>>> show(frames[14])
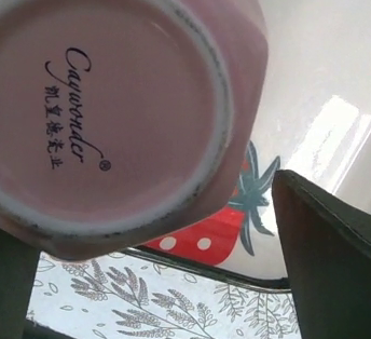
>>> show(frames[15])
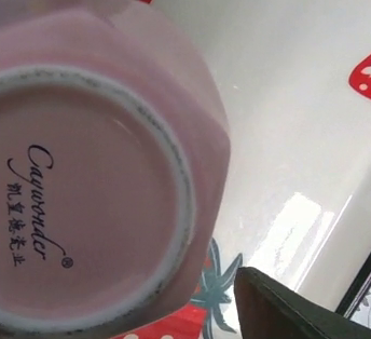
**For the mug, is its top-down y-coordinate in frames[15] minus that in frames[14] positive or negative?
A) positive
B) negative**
A)

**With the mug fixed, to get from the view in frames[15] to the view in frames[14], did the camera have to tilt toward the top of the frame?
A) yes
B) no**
B)

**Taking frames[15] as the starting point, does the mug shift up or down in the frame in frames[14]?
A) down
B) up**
B)

